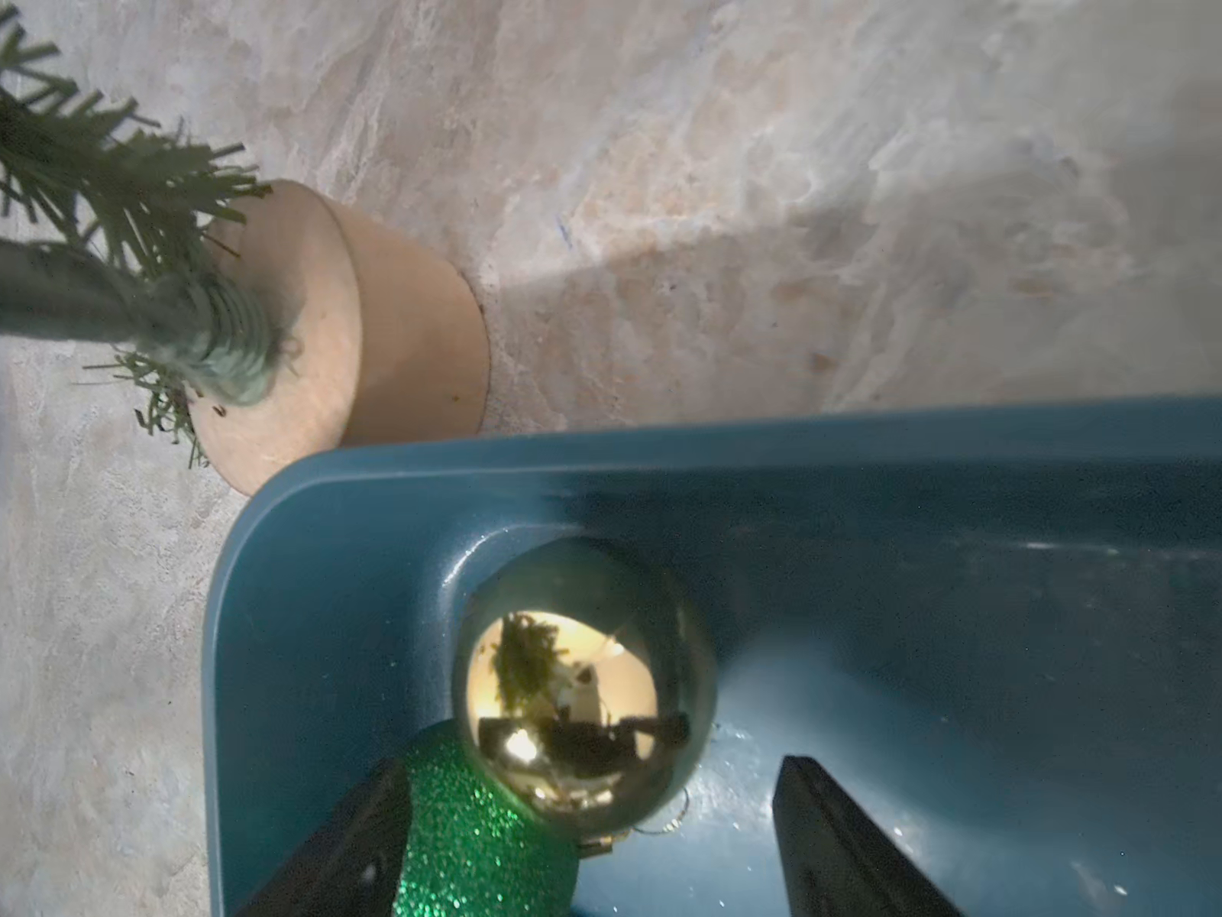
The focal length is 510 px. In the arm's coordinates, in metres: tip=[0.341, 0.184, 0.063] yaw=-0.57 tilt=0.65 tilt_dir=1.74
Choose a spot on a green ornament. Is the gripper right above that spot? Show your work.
Green ornament: pixel (488, 864)
Where the gripper would land: (596, 774)
Gap right in the picture ≈ -0.027 m
Gap up in the picture ≈ -0.025 m
Picture right, in the arm's axes = (cos(yaw), sin(yaw)) = (cos(-0.57), sin(-0.57)) = (0.842, -0.540)
Picture up, in the arm's axes = (-sin(yaw), cos(yaw)) = (0.540, 0.842)
Move = gap right * picture right + gap up * picture up = -0.027 * (0.842, -0.540) + (-0.025) * (0.540, 0.842) = (-0.036, -0.006) m
Target = tip + move = (0.341, 0.184) + (-0.036, -0.006) = (0.305, 0.178) m
Distance to move = sqrt((-0.036)^2 + (-0.006)^2) = 0.036 m
Lined up (within 0.02 m)? 0.036 >= 0.02, so no
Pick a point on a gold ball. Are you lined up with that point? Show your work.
Gold ball: pixel (585, 660)
Where the gripper would land: (596, 774)
Gap right in the picture ≈ -0.001 m
Gap up in the picture ≈ 0.021 m
Picture right, in the arm's axes = (cos(yaw), sin(yaw)) = (cos(-0.57), sin(-0.57)) = (0.842, -0.540)
Picture up, in the arm's axes = (-sin(yaw), cos(yaw)) = (0.540, 0.842)
Move = gap right * picture right + gap up * picture up = -0.001 * (0.842, -0.540) + 0.021 * (0.540, 0.842) = (0.010, 0.018) m
Target = tip + move = (0.341, 0.184) + (0.010, 0.018) = (0.351, 0.202) m
Distance to move = sqrt(0.010^2 + 0.018^2) = 0.021 m
Lined up (within 0.02 m)? 0.021 >= 0.02, so no
